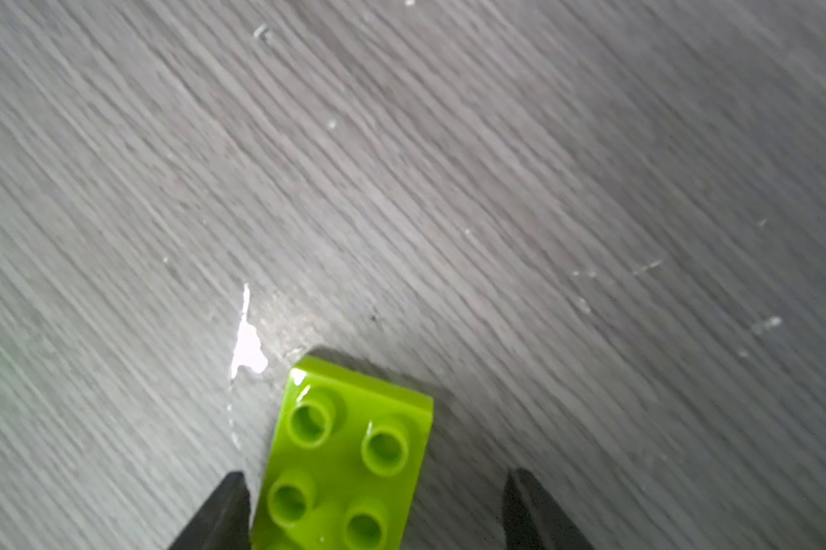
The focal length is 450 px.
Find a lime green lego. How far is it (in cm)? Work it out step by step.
Position in the image: (352, 429)
Endpoints: (263, 491), (405, 524)
Size in pixels = sqrt((405 - 263)^2 + (524 - 491)^2) = 146 px
Physical size ≈ 2.9 cm
Distance from the camera = focal length * physical size / size in pixels = 450 * 2.9 / 146 = 8.9 cm
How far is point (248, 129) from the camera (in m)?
0.101
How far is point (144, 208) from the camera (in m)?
0.104
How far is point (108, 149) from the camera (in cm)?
10.5
